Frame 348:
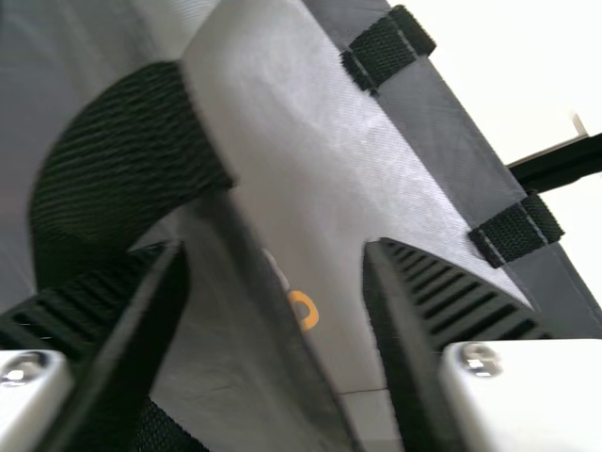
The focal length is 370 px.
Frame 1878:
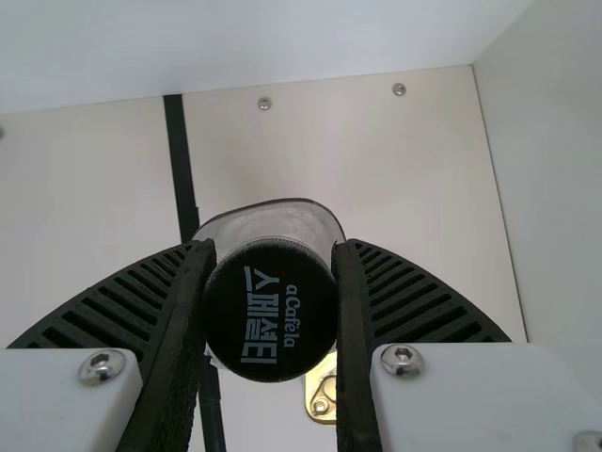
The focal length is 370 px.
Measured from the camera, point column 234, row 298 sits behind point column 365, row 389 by 34mm.
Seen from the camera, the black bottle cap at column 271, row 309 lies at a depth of 99mm.
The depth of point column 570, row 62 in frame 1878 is 279mm.
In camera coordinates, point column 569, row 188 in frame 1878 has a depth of 296mm.
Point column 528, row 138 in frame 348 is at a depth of 394mm.
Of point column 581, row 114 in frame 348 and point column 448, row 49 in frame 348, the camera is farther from point column 448, row 49 in frame 348.
